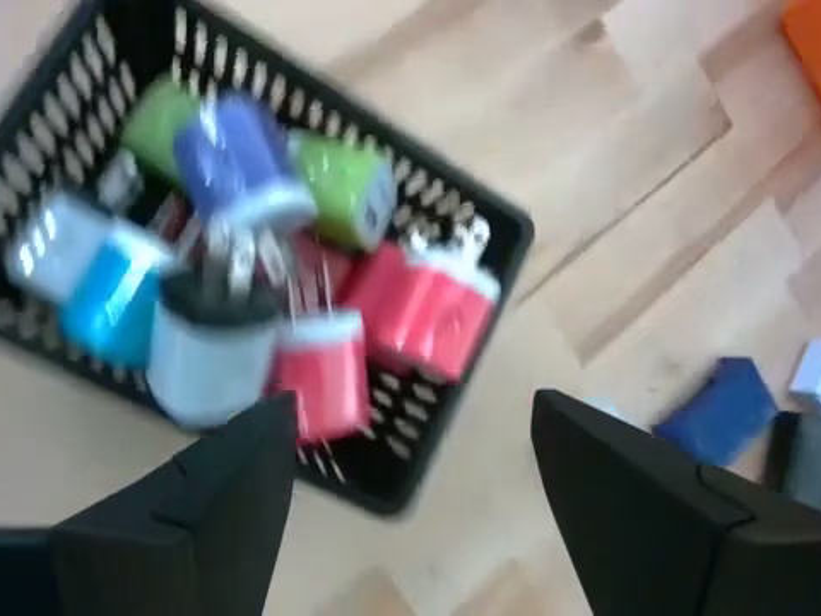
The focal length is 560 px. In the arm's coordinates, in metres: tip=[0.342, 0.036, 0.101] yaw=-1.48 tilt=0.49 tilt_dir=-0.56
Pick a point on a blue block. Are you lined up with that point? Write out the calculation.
Blue block: at (724, 418)
Going straight down, the gripper lands at: (345, 384)
Error right in the picture ≈ 0.200 m
Error up in the picture ≈ -0.027 m
Picture right, in the arm's axes = (cos(yaw), sin(yaw)) = (cos(-1.48), sin(-1.48)) = (0.091, -0.996)
Picture up, in the arm's axes = (-sin(yaw), cos(yaw)) = (0.996, 0.091)
Move = error right · picture right + error up · picture up = 0.200 · (0.091, -0.996) + (-0.027) · (0.996, 0.091) = (-0.009, -0.202) m
New position = tip + move = (0.342, 0.036) + (-0.009, -0.202) = (0.333, -0.166) m
Length of the move = √((-0.009)² + (-0.202)²) = 0.202 m
Lined up (within 0.02 m)? 0.202 ≥ 0.02, so no
